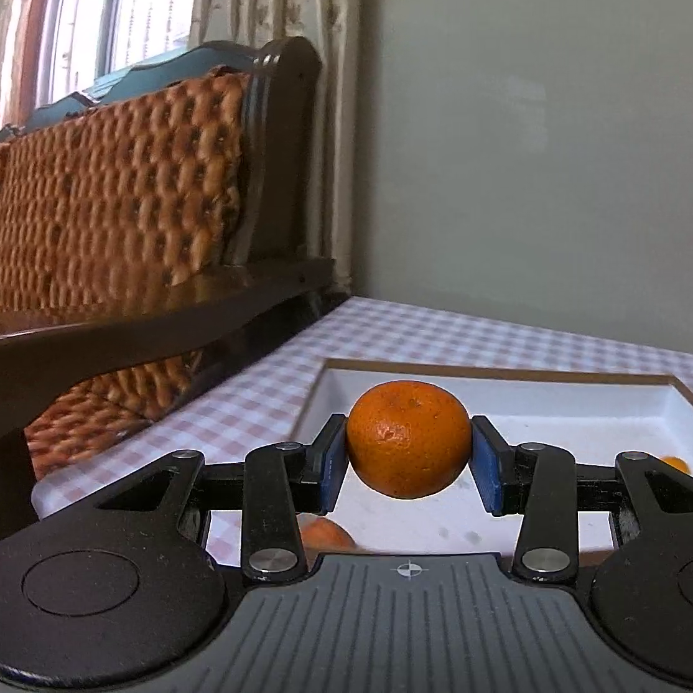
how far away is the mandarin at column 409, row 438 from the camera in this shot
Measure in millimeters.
127 millimeters.
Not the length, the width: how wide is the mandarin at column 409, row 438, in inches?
1.4 inches.
